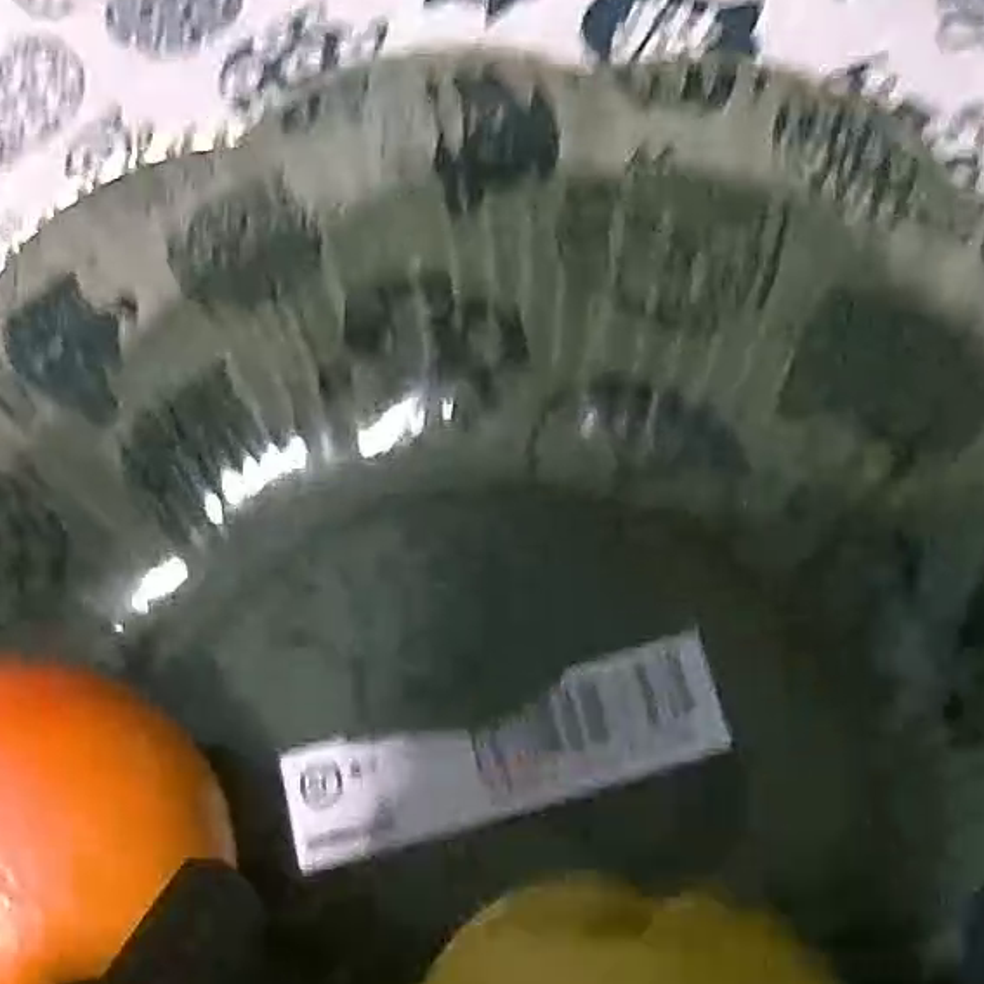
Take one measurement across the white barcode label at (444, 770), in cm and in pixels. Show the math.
Physical span ≈ 7.4 cm
Opposite edges: (290, 817), (715, 689)
Apparent span = √((715 - 290)² + (817 - 689)²) = 444 px
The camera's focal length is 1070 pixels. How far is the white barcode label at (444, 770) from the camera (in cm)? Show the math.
Distance from the camera = focal length · physical span / apparent span = 1070 · 7.4 / 444 = 17.8 cm
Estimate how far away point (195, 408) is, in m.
0.20
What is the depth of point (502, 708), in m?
0.17
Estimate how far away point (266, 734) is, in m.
0.18
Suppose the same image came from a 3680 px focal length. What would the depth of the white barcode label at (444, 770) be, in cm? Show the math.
Distance from the camera = focal length · physical span / apparent span = 3680 · 7.4 / 444 = 61.3 cm
